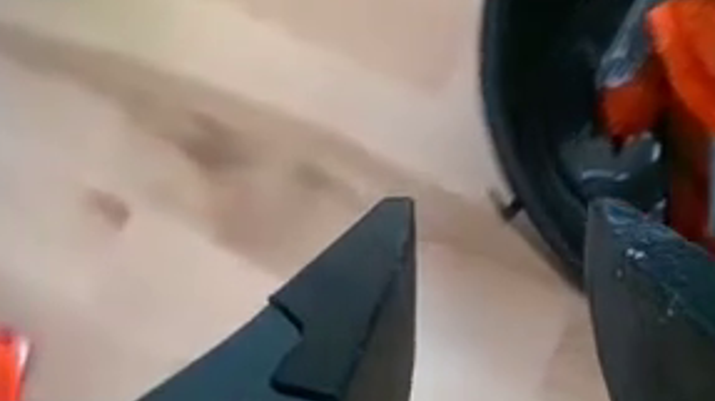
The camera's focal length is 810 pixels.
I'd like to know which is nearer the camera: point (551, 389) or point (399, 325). point (399, 325)
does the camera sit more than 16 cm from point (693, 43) yep
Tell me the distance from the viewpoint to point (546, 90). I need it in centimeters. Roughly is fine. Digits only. 29
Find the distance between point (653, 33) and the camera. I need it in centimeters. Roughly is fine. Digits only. 25
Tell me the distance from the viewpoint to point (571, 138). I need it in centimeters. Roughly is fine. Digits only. 29
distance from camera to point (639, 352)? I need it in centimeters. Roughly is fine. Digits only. 9
